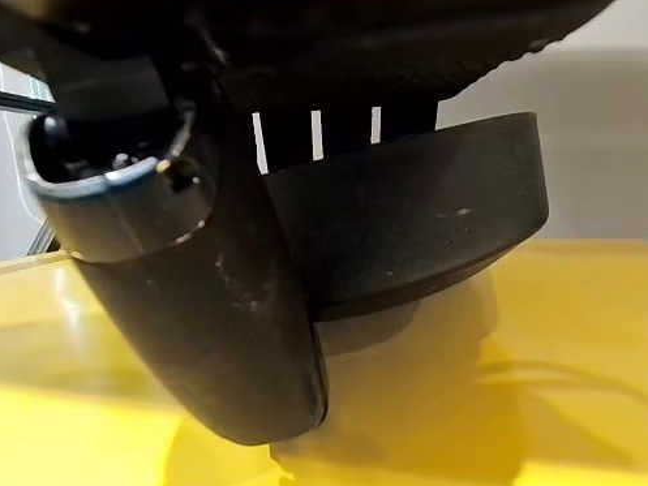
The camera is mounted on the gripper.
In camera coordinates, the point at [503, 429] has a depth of 11.1 centimeters.
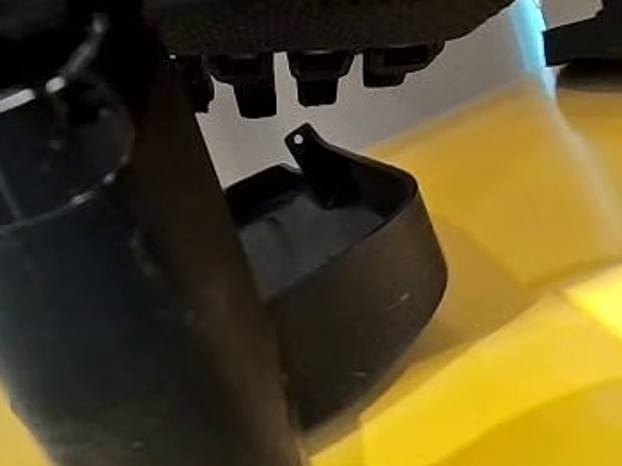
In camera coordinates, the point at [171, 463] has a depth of 6.4 centimeters.
